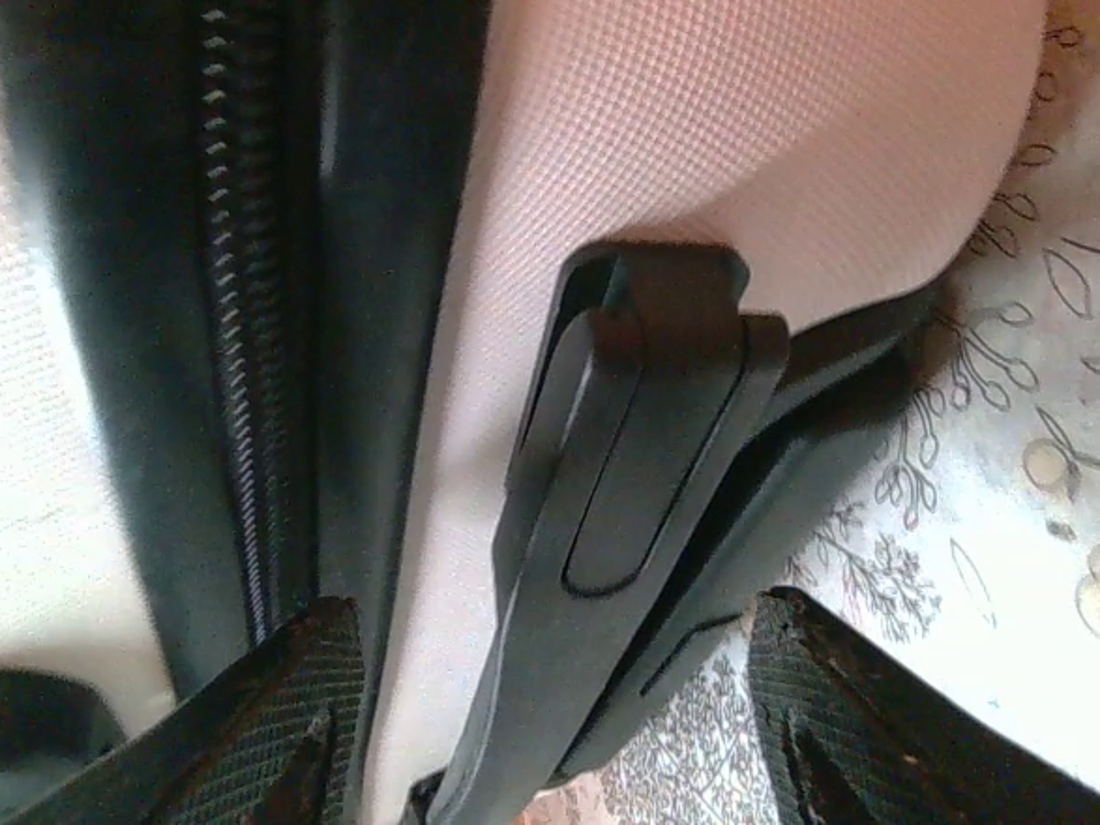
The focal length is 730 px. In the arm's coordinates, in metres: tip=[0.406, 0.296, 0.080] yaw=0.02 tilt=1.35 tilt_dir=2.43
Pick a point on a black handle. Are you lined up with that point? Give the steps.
Black handle: pixel (641, 452)
Spot straight below the gripper: (572, 625)
Gap right in the image ≈ 0.022 m
Gap up in the image ≈ 0.021 m
Image right, in the arm's axes = (cos(yaw), sin(yaw)) = (cos(0.02), sin(0.02)) = (1.000, 0.020)
Image up, in the arm's axes = (-sin(yaw), cos(yaw)) = (-0.020, 1.000)
Move = gap right · image right + gap up · image up = 0.022 · (1.000, 0.020) + 0.021 · (-0.020, 1.000) = (0.022, 0.021) m
Target = tip + move = (0.406, 0.296) + (0.022, 0.021) = (0.428, 0.317) m
Length of the move = √(0.022² + 0.021²) = 0.030 m
Lined up (within 0.02 m)? 0.030 ≥ 0.02, so no
